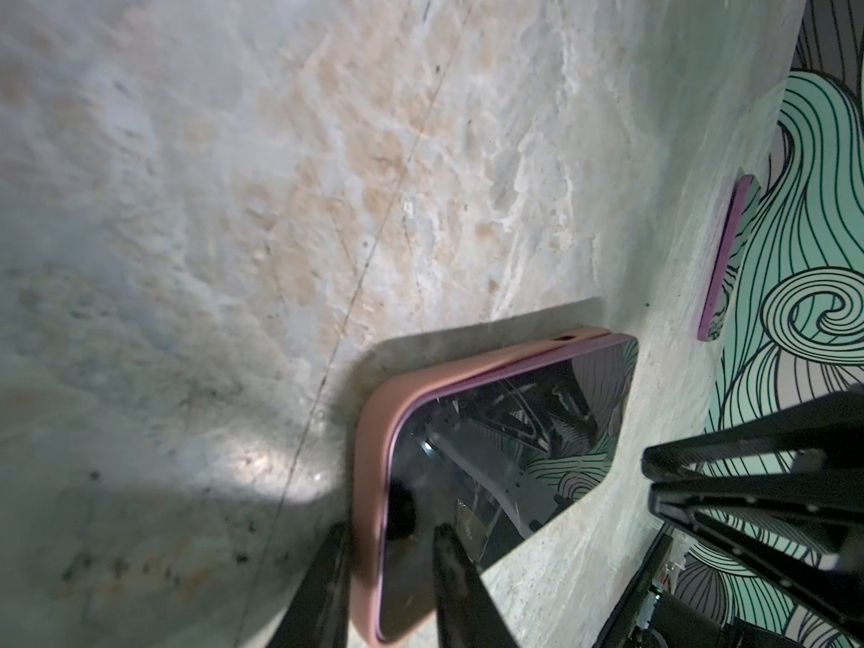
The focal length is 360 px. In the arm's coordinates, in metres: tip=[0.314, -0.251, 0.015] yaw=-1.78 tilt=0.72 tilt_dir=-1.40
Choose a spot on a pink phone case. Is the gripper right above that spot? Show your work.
Pink phone case: pixel (371, 449)
Spot straight below the gripper: (385, 544)
Error right in the picture: about -0.004 m
Error up in the picture: about 0.027 m
Picture right, in the arm's axes = (cos(yaw), sin(yaw)) = (cos(-1.78), sin(-1.78)) = (-0.208, -0.978)
Picture up, in the arm's axes = (-sin(yaw), cos(yaw)) = (0.978, -0.208)
Move = error right * picture right + error up * picture up = -0.004 * (-0.208, -0.978) + 0.027 * (0.978, -0.208) = (0.027, -0.002) m
Goal = tip + move = (0.314, -0.251) + (0.027, -0.002) = (0.341, -0.253) m
Distance to move = sqrt(0.027^2 + (-0.002)^2) = 0.027 m
Lined up (within 0.02 m)? 0.027 >= 0.02, so no
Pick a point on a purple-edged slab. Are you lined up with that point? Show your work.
Purple-edged slab: pixel (725, 263)
Spot straight below the gripper: (385, 544)
Error right in the picture: about 0.413 m
Error up in the picture: about 0.057 m
Picture right, in the arm's axes = (cos(yaw), sin(yaw)) = (cos(-1.78), sin(-1.78)) = (-0.208, -0.978)
Picture up, in the arm's axes = (-sin(yaw), cos(yaw)) = (0.978, -0.208)
Move = error right * picture right + error up * picture up = 0.413 * (-0.208, -0.978) + 0.057 * (0.978, -0.208) = (-0.030, -0.416) m
Goal = tip + move = (0.314, -0.251) + (-0.030, -0.416) = (0.284, -0.667) m
Distance to move = sqrt((-0.030)^2 + (-0.416)^2) = 0.417 m
Lined up (within 0.02 m)? 0.417 >= 0.02, so no
